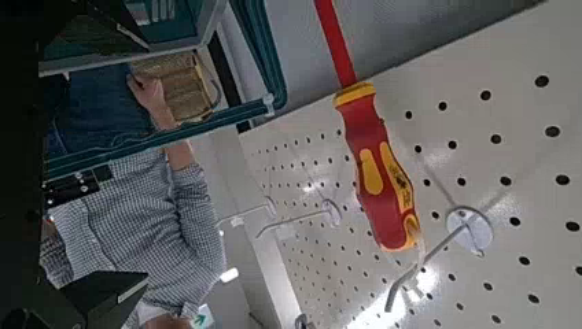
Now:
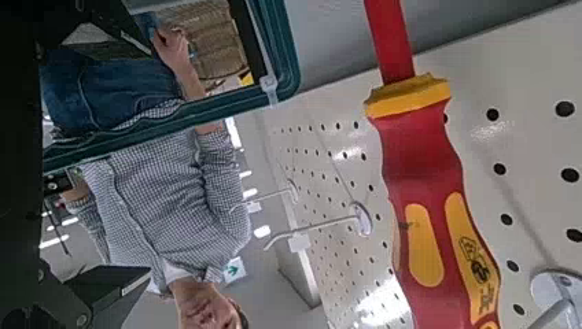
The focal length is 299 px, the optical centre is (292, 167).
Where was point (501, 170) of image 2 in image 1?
[419, 149]
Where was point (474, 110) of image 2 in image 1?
[398, 113]
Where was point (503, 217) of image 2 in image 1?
[424, 181]
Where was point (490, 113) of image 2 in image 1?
[407, 114]
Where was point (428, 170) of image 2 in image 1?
[368, 129]
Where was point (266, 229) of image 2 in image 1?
[234, 273]
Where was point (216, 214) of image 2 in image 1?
[192, 247]
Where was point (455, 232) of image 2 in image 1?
[386, 162]
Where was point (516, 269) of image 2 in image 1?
[437, 216]
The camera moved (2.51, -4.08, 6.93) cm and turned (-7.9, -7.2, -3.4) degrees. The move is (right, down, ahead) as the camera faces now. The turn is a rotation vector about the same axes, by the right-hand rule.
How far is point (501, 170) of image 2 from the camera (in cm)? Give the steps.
In image 1: (419, 149)
Lens distortion: small
Without the rotation = (419, 149) rotated by (7.9, 7.2, 3.4) degrees = (471, 114)
Shift in y = 114 - 170 = -56 px
Pixels from centre = 114 - 167 = -53 px
Depth = (focal length · move down - pixels from centre · move ahead) / shift = (299 · (-4.08) - (-53) · 6.93) / (-56) = (-1219.92 - (-367.29)) / (-56) = -852.63 / (-56) = 15.2 cm
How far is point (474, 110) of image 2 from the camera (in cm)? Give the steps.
In image 1: (398, 113)
Lens distortion: small
Without the rotation = (398, 113) rotated by (7.9, 7.2, 3.4) degrees = (452, 73)
Shift in y = 73 - 110 = -37 px
Pixels from centre = 73 - 167 = -94 px
Depth = (focal length · move down - pixels from centre · move ahead) / shift = (299 · (-4.08) - (-94) · 6.93) / (-37) = (-1219.92 - (-651.42)) / (-37) = -568.5 / (-37) = 15.4 cm
